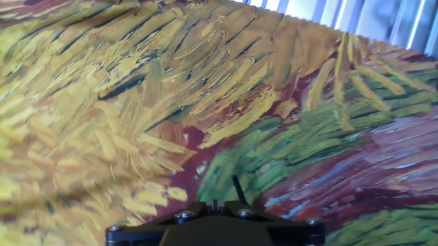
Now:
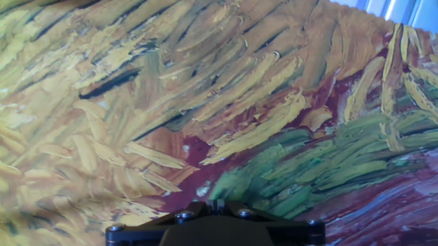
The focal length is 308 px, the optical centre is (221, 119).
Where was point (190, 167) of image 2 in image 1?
[190, 150]
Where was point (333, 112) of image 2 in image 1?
[298, 103]
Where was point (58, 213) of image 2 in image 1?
[87, 193]
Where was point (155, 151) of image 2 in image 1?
[161, 139]
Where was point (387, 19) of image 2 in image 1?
[335, 29]
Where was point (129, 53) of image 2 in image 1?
[136, 62]
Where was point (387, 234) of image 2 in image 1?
[345, 194]
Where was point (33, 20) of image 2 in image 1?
[58, 38]
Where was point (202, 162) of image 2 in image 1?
[199, 147]
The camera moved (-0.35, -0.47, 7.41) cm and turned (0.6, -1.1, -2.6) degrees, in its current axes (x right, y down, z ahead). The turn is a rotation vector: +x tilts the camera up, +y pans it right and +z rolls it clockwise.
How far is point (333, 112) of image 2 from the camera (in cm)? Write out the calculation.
Match in image 1: (298, 103)
Lens distortion: small
With the camera's turn undone = (298, 103) rotated by (-0.6, 1.1, 2.6) degrees = (305, 110)
Shift in x = 305 − 333 = -28 px
Pixels from centre = 305 − 221 = 84 px
Depth = (focal length × move right − pixels from centre × move ahead) ÷ shift = (308 × (-0.35) − 84 × 7.41) ÷ (-28) = (-107.8 − 622.44) ÷ (-28) = -730.24 ÷ (-28) = 26.1 cm
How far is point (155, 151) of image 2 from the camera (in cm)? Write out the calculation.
Match in image 1: (161, 139)
Lens distortion: small
With the camera's turn undone = (161, 139) rotated by (-0.6, 1.1, 2.6) degrees = (166, 140)
Shift in x = 166 − 155 = 11 px
Pixels from centre = 166 − 221 = -55 px
Depth = (focal length × move right − pixels from centre × move ahead) ÷ shift = (308 × (-0.35) − (-55) × 7.41) ÷ 11 = (-107.8 − (-407.55)) ÷ 11 = 299.75 ÷ 11 = 27.2 cm
